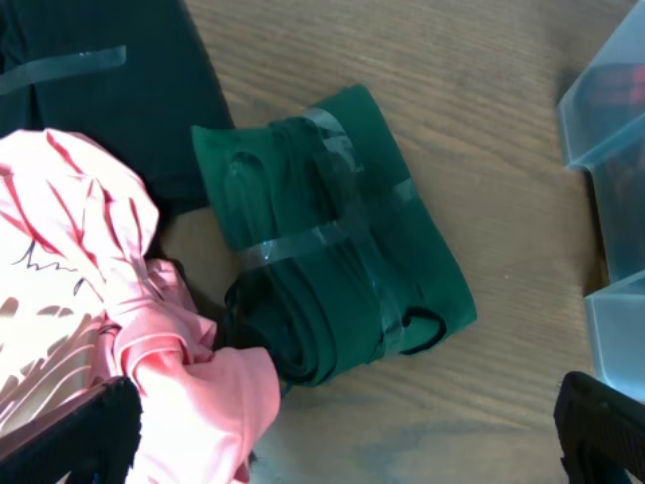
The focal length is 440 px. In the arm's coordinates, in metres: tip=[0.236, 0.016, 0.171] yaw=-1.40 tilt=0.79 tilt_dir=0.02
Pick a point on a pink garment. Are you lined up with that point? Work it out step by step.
Pink garment: pixel (45, 311)
Spot straight below the gripper: (293, 391)
Error right in the image ≈ -0.130 m
Error up in the image ≈ 0.038 m
Image right, in the arm's axes = (cos(yaw), sin(yaw)) = (cos(-1.40), sin(-1.40)) = (0.170, -0.985)
Image up, in the arm's axes = (-sin(yaw), cos(yaw)) = (0.985, 0.170)
Move = error right × image right + error up × image up = -0.130 × (0.170, -0.985) + 0.038 × (0.985, 0.170) = (0.015, 0.135) m
New position = tip + move = (0.236, 0.016) + (0.015, 0.135) = (0.251, 0.151) m
Distance to move = √(0.015² + 0.135²) = 0.136 m
Lined up (within 0.02 m)? 0.136 ≥ 0.02, so no
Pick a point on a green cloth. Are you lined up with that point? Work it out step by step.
Green cloth: pixel (319, 301)
Spot straight below the gripper: (293, 391)
Error right in the image ≈ 0.010 m
Error up in the image ≈ 0.046 m
Image right, in the arm's axes = (cos(yaw), sin(yaw)) = (cos(-1.40), sin(-1.40)) = (0.170, -0.985)
Image up, in the arm's axes = (-sin(yaw), cos(yaw)) = (0.985, 0.170)
Move = error right × image right + error up × image up = 0.010 × (0.170, -0.985) + 0.046 × (0.985, 0.170) = (0.047, -0.002) m
New position = tip + move = (0.236, 0.016) + (0.047, -0.002) = (0.283, 0.014) m
Distance to move = √(0.047² + (-0.002)²) = 0.047 m
Lined up (within 0.02 m)? 0.047 ≥ 0.02, so no
